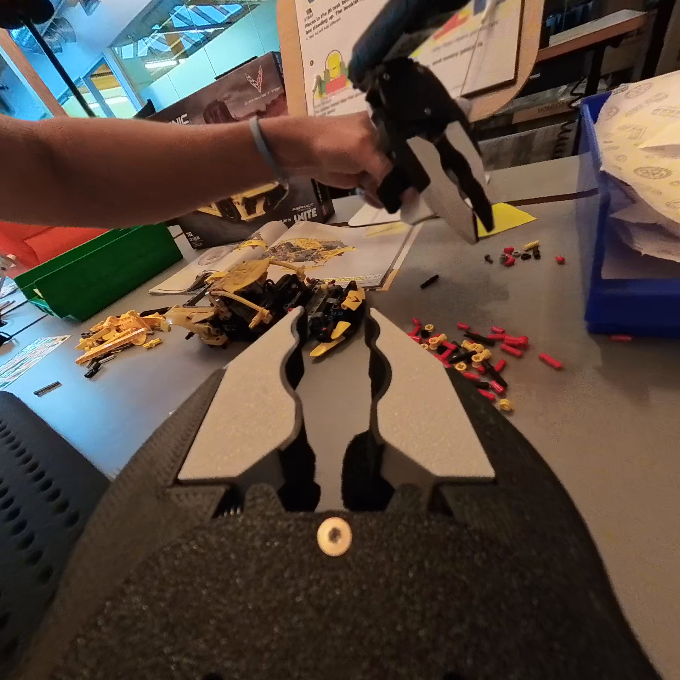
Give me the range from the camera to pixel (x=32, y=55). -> 4.193 m
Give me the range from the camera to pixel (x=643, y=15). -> 0.968 m
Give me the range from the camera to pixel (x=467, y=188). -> 0.260 m
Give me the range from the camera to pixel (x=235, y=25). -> 3.572 m
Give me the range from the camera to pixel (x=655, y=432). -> 0.154 m
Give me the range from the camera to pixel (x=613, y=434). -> 0.160 m
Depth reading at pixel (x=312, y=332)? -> 0.310 m
